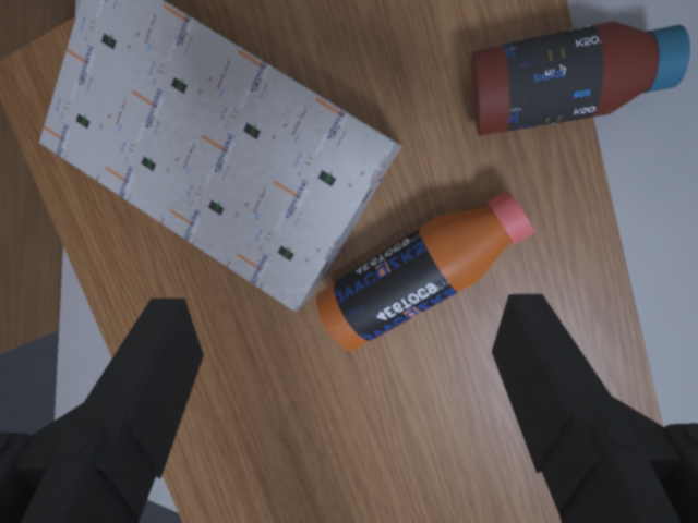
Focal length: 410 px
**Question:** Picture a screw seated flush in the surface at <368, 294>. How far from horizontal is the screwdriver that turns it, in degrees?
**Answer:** 71

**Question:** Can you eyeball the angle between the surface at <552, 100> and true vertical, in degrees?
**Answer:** 56

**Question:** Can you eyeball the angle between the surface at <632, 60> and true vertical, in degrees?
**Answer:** 63

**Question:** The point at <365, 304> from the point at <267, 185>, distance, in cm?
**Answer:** 10

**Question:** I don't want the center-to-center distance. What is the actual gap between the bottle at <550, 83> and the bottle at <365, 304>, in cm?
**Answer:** 3

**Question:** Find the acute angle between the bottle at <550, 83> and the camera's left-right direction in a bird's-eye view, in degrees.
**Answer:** 9

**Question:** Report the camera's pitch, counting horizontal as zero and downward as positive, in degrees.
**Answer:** 72

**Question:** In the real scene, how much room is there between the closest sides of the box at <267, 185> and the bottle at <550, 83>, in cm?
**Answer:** 5

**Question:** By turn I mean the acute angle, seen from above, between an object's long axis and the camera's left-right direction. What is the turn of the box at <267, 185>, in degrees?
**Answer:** 31

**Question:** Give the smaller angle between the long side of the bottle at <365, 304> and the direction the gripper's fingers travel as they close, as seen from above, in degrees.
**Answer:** 34

